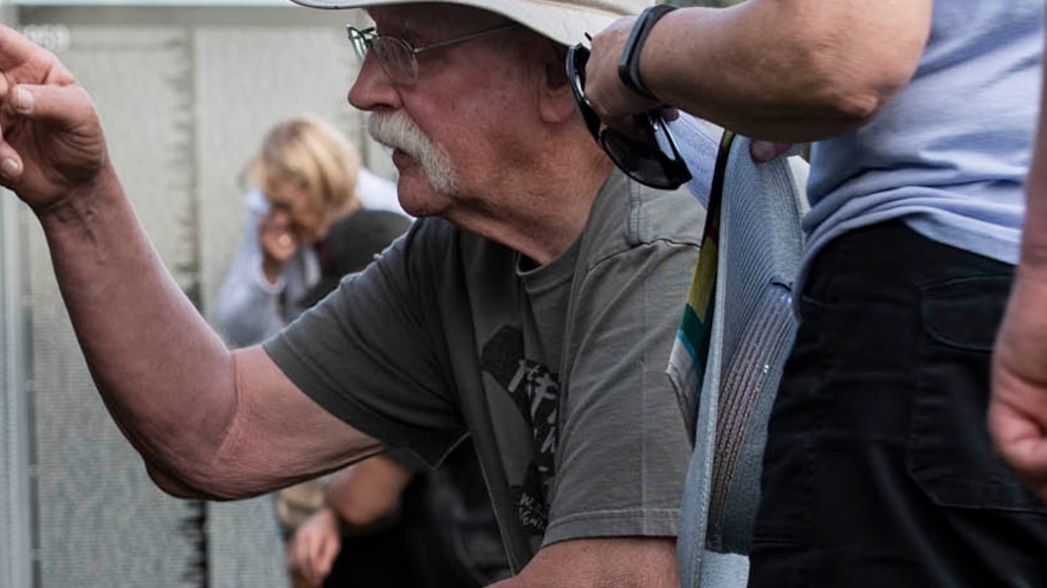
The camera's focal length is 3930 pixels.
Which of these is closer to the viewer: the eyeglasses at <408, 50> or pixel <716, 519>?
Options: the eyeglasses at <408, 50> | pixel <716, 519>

pixel <716, 519>

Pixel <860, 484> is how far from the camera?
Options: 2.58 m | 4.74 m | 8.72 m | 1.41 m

2.58 m

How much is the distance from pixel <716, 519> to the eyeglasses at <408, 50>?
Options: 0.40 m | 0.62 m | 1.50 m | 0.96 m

0.62 m

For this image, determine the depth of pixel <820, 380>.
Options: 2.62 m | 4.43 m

2.62 m

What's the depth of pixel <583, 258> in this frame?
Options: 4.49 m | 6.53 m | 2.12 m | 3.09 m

3.09 m

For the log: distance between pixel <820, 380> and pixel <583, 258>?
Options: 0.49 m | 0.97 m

0.49 m

